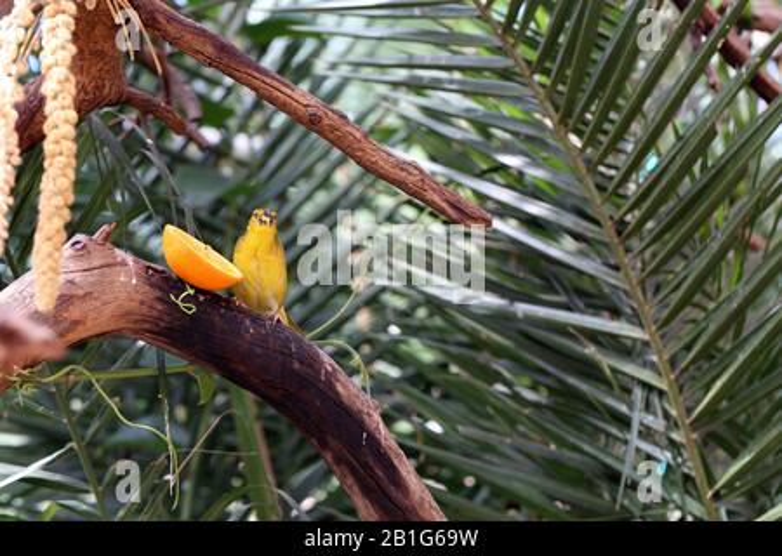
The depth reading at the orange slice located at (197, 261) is 5ft.
